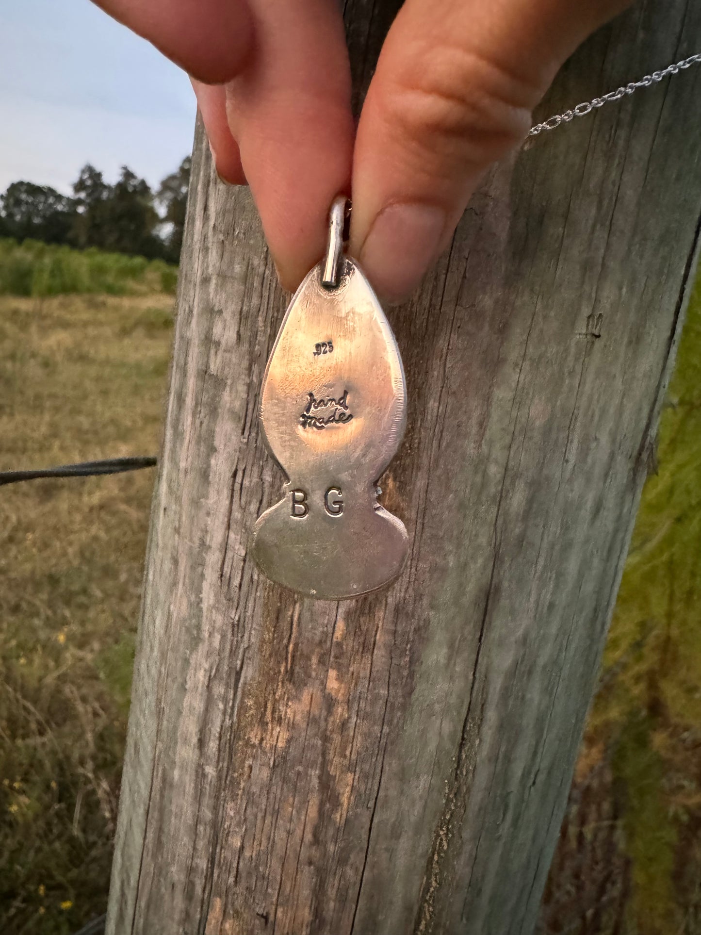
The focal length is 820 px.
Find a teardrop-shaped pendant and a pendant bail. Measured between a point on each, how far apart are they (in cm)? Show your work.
Teardrop-shaped pendant: pixel (334, 436), depth ~ 11.0 cm
Pendant bail: pixel (334, 241), depth ~ 10.1 cm
Gap across the image ~ 2.4 cm
Depth gap = 11.0 - 10.1 = 0.9 cm
Straight-line distance = sqrt(gap across the image**2 + depth gap**2) = sqrt(2.4**2 + 0.9**2) = 2.6 cm
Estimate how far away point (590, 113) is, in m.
0.104
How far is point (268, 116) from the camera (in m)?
0.093
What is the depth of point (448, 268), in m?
0.107
